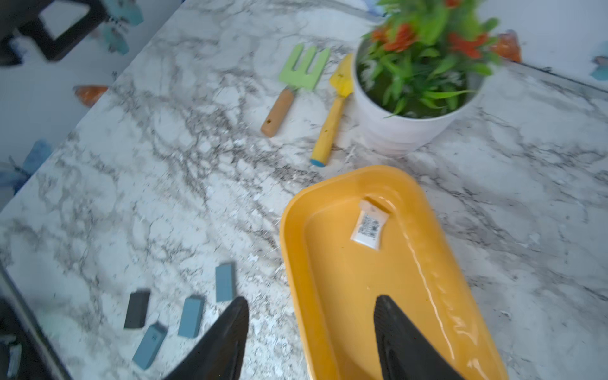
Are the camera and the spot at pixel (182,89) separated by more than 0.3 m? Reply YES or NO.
YES.
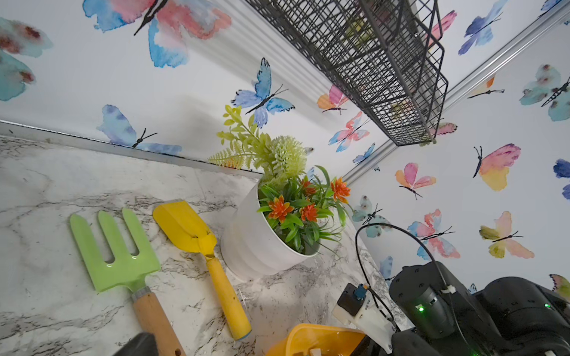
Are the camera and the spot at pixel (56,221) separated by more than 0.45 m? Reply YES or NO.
NO.
